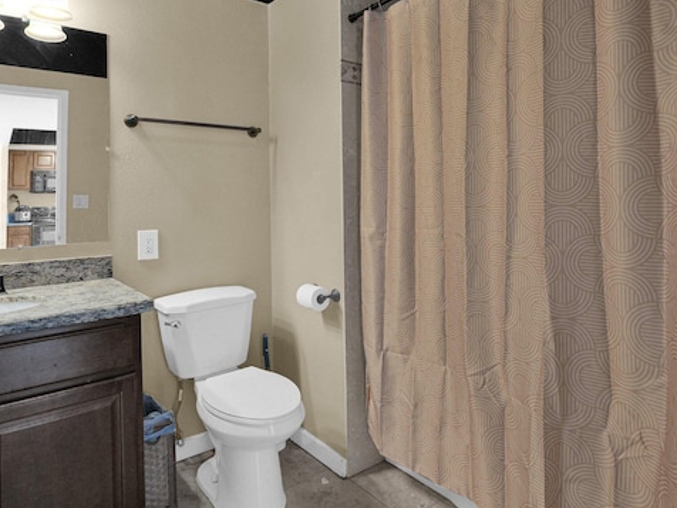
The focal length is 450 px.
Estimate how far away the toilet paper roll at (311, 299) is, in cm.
196.1
